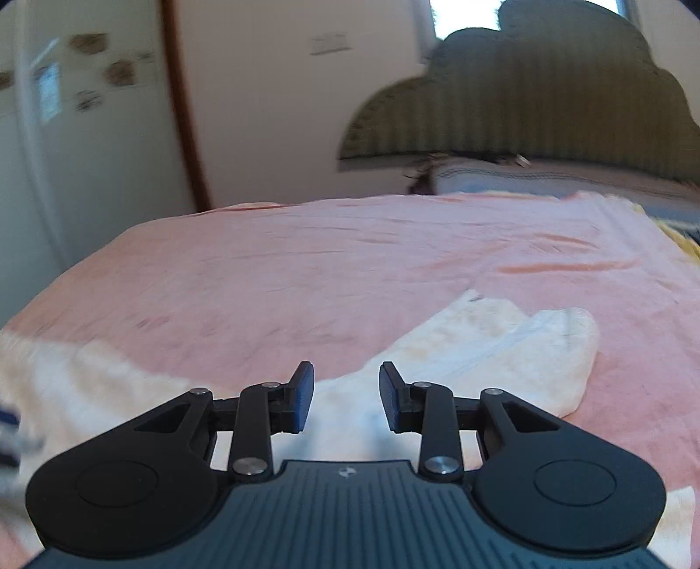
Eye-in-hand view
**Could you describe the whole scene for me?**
A dark two-fingered gripper reaches in from the bottom of the view, over a surface covered in pink fabric with a rumpled white cloth lying on it. Behind it stands a scalloped, olive-green headboard below a bright window. On the left there is a pale, glossy panel with a few brownish decorative patches, next to a dark reddish-brown vertical strip.

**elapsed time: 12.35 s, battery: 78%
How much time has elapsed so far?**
The elapsed time is 12.35 s.

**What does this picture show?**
It shows a robot gripper in front of a pink-covered surface with a crumpled white cloth on it, in a room with a curvy green headboard at the back.

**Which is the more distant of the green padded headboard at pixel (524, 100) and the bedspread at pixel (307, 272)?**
the green padded headboard

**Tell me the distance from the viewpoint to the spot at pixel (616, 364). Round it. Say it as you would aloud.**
twenty-one centimetres

